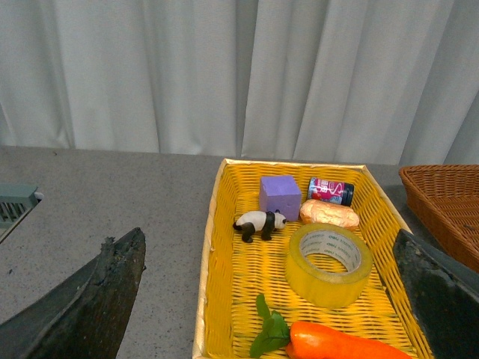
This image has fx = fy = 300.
Prompt: Does the tape seen at column 328, row 289 measure wider than 6.7 centimetres across?
Response: yep

Prompt: How distant is the tape seen at column 328, row 289 from the brown basket seen at column 441, row 191? [centimeters]
Response: 40.7

